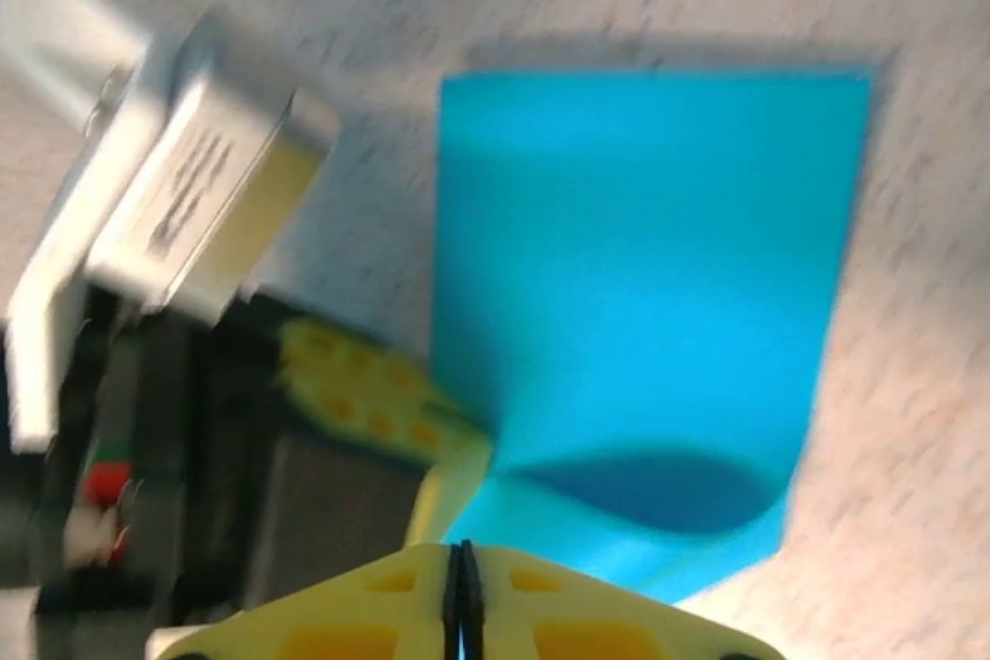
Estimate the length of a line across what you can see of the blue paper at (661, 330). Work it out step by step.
Real size ≈ 9.7 cm
Edges: (435, 322), (824, 336)
Size in the image = √((824 - 435)² + (336 - 322)²) = 389 px
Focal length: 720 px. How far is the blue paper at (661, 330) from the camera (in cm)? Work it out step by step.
Depth = focal length × real size / size in the image = 720 × 9.7 / 389 = 18.0 cm
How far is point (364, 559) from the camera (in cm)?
15.8
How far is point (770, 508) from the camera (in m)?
0.150
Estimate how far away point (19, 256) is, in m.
0.363
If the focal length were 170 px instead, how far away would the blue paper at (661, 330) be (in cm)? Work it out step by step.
Depth = focal length × real size / size in the image = 170 × 9.7 / 389 = 4.2 cm
